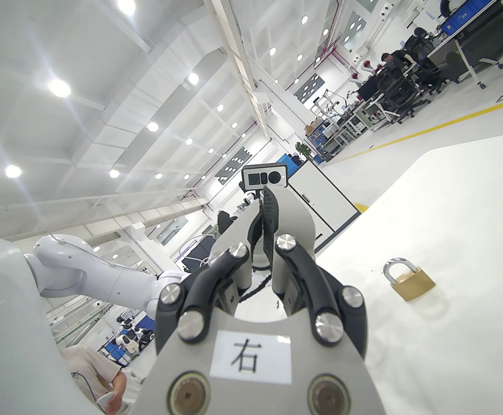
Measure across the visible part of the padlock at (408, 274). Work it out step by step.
Physical size ≈ 4.5 cm
Endpoints: (394, 289), (418, 266)
Apparent size = √((418 − 394)² + (289 − 266)²) = 33 px
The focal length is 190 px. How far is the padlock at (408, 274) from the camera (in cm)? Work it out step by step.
Distance = focal length × physical size ÷ apparent size = 190 × 4.5 ÷ 33 = 25.9 cm
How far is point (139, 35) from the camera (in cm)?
219.9
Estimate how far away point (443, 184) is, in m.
0.357
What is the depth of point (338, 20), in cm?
528.3
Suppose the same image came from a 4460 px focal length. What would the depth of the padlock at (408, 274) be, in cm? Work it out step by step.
Distance = focal length × physical size ÷ apparent size = 4460 × 4.5 ÷ 33 = 608.2 cm
